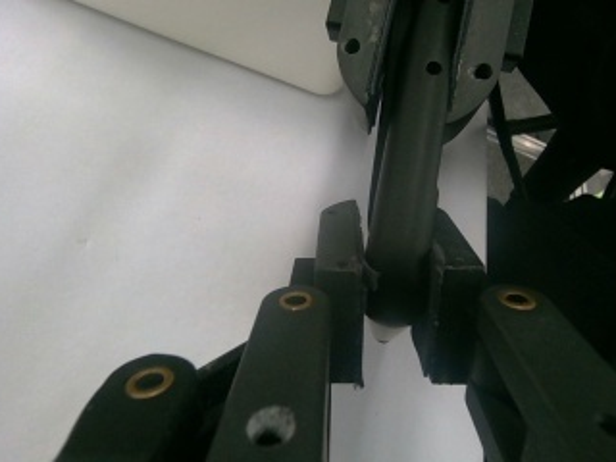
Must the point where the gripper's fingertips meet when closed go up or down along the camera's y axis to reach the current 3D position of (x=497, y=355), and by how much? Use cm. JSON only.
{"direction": "down", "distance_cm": 1.7}

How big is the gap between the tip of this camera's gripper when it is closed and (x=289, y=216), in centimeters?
16.5

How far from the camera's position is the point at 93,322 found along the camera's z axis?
0.216 meters

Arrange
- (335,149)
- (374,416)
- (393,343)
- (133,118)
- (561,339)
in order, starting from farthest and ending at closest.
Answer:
1. (335,149)
2. (133,118)
3. (393,343)
4. (374,416)
5. (561,339)

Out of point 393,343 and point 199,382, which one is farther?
point 393,343

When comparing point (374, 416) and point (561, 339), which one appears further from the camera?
point (374, 416)

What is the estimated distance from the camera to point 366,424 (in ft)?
0.745

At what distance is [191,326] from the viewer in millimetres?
227

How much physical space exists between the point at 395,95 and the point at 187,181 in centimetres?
18.9

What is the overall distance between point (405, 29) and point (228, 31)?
0.682ft

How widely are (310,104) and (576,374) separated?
0.959 ft

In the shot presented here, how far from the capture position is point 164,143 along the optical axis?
271 millimetres

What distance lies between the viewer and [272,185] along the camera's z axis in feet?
0.915

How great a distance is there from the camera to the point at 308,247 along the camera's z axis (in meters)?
0.266

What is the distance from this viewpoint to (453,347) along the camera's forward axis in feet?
0.262

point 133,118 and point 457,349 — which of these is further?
point 133,118

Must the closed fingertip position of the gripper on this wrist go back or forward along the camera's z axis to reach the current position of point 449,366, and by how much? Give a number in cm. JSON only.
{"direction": "back", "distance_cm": 2.9}

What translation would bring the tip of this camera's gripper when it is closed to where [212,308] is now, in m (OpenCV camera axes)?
(-0.070, 0.041, 0.123)

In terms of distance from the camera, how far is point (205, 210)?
25.8cm

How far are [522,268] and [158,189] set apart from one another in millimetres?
271

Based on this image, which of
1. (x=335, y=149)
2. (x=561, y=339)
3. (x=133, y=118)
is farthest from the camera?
(x=335, y=149)

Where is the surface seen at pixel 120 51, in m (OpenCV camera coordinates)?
(-0.128, -0.123, 0.294)

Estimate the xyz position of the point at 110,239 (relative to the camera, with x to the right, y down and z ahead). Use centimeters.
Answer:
(-10.7, 0.5, 23.6)

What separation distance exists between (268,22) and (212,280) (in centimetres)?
16.8

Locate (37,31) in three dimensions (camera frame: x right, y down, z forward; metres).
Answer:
(-0.175, -0.130, 0.283)

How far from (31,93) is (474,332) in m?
0.290

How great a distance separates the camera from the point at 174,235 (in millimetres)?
247
